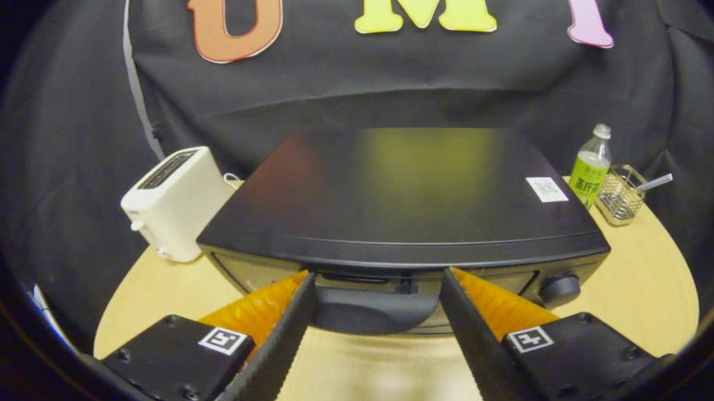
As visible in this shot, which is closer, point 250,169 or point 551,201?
point 551,201

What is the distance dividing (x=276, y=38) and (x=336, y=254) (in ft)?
1.946

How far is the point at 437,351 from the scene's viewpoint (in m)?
0.241

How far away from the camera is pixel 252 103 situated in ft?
1.857

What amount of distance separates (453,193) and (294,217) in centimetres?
12.4

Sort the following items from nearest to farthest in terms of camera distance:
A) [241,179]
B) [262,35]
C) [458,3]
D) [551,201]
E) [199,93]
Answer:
[551,201]
[458,3]
[262,35]
[199,93]
[241,179]

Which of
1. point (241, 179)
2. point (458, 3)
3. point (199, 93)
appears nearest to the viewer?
point (458, 3)

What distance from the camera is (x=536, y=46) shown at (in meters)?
0.397

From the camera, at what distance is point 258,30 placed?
457mm

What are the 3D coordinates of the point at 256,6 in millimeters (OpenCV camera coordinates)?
(-267, -528, 415)

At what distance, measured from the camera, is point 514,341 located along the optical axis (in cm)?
6.3

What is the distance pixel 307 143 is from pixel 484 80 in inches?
18.08

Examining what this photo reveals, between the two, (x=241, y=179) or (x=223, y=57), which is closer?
(x=223, y=57)

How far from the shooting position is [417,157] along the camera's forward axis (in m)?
0.245

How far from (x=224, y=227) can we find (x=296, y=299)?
111 millimetres

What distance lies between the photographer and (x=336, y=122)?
0.584 meters

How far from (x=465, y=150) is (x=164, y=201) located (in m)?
0.433

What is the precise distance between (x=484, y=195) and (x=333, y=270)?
0.426 feet

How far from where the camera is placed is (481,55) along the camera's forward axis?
0.450 metres

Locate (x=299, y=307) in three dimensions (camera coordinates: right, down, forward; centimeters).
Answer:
(-2.9, 6.1, 11.5)

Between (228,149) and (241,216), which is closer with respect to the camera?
(241,216)

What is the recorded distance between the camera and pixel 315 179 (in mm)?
234

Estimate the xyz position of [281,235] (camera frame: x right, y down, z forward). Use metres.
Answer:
(-0.054, 0.029, 0.178)
